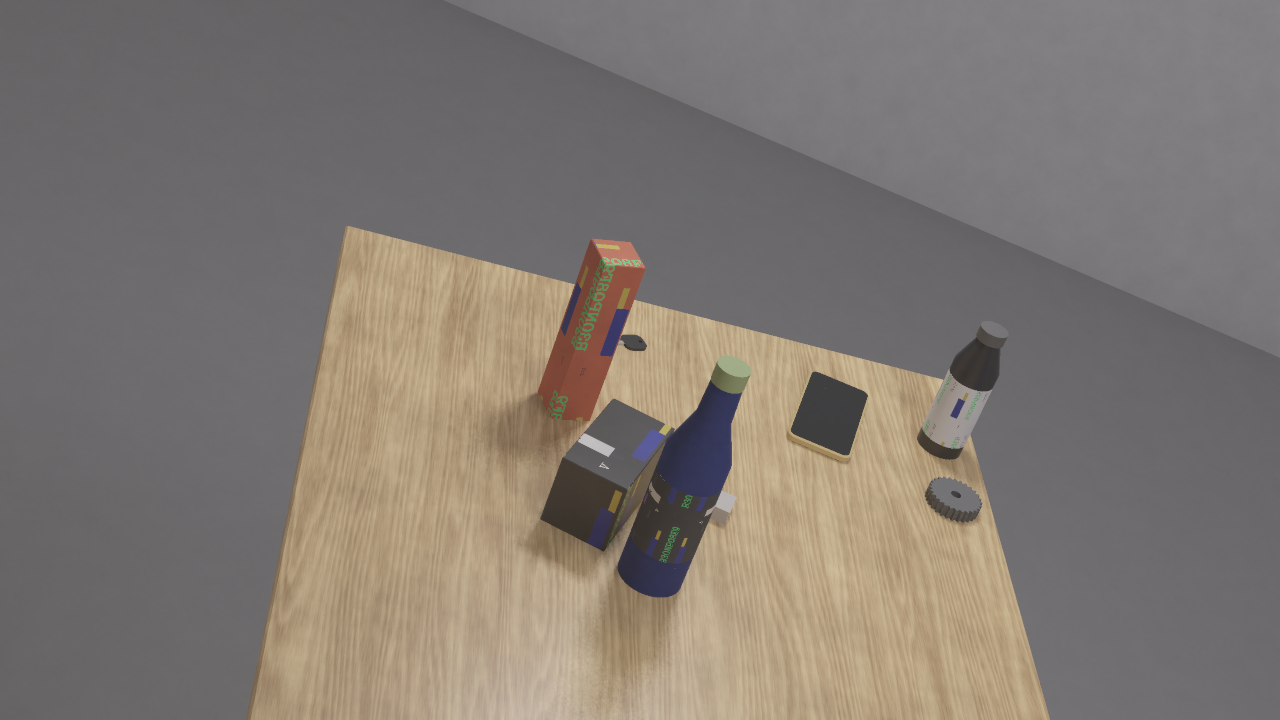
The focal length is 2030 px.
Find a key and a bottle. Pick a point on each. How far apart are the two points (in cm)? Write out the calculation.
Key: pixel (633, 342), depth ≈ 211.1 cm
Bottle: pixel (684, 488), depth ≈ 171.3 cm
Gap in the image plane ≈ 13.4 cm
Depth gap = 211.1 - 171.3 = 39.8 cm
Straight-line distance = √(gap in the image plane² + depth gap²) = √(13.4² + 39.8²) = 42.0 cm
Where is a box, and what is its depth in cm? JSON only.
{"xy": [605, 474], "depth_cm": 177.8}
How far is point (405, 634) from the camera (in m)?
1.635
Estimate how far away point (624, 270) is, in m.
1.871
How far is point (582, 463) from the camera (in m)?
1.780
